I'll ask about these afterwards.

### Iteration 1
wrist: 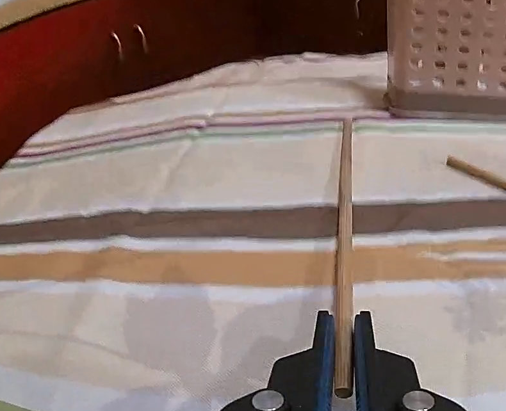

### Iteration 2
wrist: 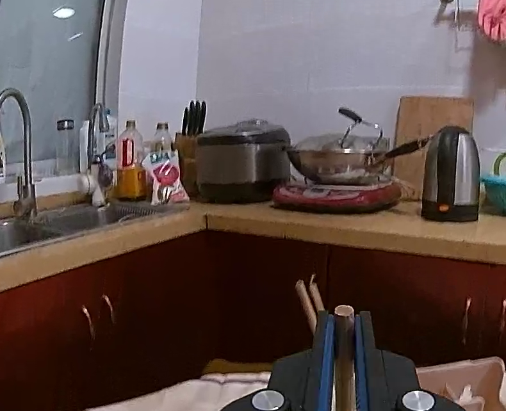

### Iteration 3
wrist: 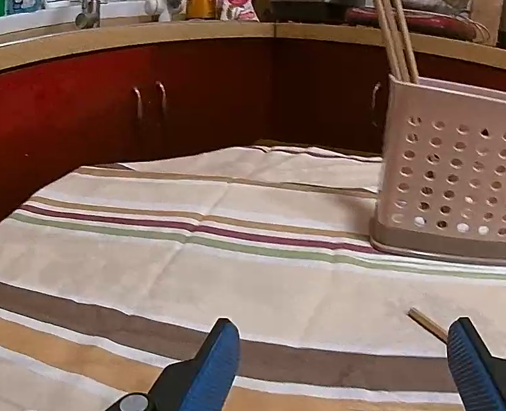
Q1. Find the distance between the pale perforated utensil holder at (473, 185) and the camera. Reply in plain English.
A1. I'd estimate 28.0 cm.

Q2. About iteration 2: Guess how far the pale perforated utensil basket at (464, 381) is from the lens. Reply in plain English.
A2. It's about 34.4 cm away.

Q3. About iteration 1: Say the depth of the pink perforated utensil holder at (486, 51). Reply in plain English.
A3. About 26.0 cm from the camera.

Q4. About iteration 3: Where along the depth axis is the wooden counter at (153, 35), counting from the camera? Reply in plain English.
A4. Estimated at 73.9 cm.

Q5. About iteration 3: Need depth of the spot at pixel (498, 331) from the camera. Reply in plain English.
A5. That's 22.6 cm.

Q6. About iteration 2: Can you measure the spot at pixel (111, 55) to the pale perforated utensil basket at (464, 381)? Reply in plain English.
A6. I get 160.4 cm.

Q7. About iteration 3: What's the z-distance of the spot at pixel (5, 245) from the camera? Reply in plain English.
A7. Around 34.8 cm.

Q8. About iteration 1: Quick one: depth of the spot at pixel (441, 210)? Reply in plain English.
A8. Approximately 19.9 cm.

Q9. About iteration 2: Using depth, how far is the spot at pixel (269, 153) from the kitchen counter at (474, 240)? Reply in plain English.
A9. It's about 67.5 cm.

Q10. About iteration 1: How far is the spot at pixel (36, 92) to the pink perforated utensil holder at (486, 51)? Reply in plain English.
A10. Roughly 67.9 cm in a straight line.

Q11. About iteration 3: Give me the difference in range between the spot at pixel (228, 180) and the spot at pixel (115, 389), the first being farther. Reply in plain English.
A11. Something like 26.5 cm.

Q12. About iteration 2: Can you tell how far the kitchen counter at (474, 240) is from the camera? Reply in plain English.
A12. The kitchen counter at (474, 240) sits about 69.0 cm away.

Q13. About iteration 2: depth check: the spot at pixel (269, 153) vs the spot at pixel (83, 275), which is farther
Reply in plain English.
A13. The spot at pixel (269, 153), I'd say.

